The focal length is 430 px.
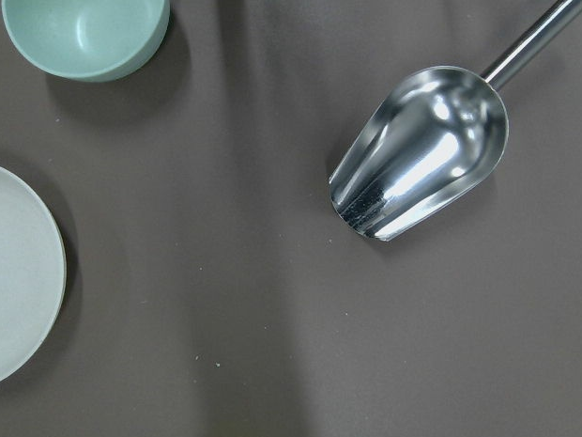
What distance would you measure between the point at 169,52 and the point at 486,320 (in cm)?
35.9

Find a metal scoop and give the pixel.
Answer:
[421,151]

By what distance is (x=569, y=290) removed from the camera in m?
0.351

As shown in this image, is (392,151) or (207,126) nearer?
(392,151)

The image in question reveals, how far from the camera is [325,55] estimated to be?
14.86 inches

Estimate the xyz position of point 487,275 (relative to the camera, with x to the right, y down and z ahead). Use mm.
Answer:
(163, 47, 357)

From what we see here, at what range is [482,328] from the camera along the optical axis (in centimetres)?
35.6

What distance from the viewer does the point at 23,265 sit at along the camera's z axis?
38.9cm

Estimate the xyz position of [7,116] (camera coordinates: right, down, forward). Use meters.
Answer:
(-0.260, -0.094, 0.401)

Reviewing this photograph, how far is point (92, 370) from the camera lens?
38.3 centimetres

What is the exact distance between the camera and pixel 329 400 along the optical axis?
0.364m

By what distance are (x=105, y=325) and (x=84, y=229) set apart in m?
0.087

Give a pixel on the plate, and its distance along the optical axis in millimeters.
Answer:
(22, 274), 388 millimeters

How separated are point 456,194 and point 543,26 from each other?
5.28 inches

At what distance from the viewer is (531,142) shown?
359 mm

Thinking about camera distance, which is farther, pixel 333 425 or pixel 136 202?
pixel 136 202

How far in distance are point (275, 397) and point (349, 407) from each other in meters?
0.063

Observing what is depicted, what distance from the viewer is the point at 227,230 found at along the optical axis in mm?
378
